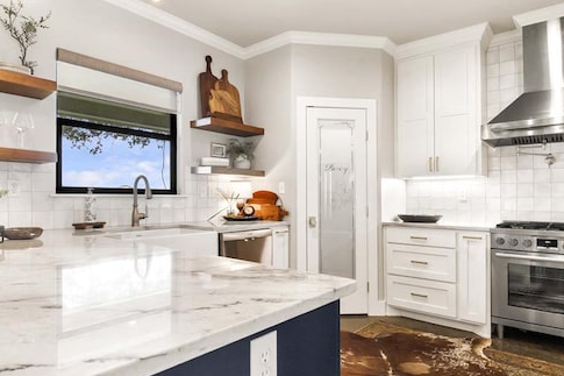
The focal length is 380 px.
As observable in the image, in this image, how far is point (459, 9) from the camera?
3.33 metres

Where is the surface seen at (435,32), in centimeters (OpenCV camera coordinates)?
(148, -151, 374)

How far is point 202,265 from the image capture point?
46.8 inches

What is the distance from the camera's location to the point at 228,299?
0.80m

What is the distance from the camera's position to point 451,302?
339 centimetres

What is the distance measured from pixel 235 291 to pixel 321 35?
345 centimetres

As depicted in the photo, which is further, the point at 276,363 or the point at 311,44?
the point at 311,44

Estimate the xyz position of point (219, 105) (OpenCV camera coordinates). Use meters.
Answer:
(-0.62, -0.81, 3.76)

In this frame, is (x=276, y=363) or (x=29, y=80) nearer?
(x=276, y=363)

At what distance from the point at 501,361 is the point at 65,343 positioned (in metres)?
3.01

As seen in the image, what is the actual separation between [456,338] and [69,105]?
3.57 m

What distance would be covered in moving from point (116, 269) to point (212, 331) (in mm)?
600

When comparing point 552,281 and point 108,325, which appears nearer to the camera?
point 108,325

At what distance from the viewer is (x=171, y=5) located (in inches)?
128

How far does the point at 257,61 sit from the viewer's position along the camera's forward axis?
413cm

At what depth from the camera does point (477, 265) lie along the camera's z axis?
3276mm

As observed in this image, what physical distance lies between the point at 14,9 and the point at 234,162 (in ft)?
7.06

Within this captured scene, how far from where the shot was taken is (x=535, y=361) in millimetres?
2709

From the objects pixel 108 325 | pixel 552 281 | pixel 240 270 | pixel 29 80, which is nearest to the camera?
pixel 108 325

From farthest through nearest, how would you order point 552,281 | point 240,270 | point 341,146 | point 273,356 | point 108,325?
point 341,146
point 552,281
point 240,270
point 273,356
point 108,325

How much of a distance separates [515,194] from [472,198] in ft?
1.22

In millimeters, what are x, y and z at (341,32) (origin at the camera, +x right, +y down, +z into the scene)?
(578, -1522, 3768)

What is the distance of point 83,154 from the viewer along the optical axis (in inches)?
117
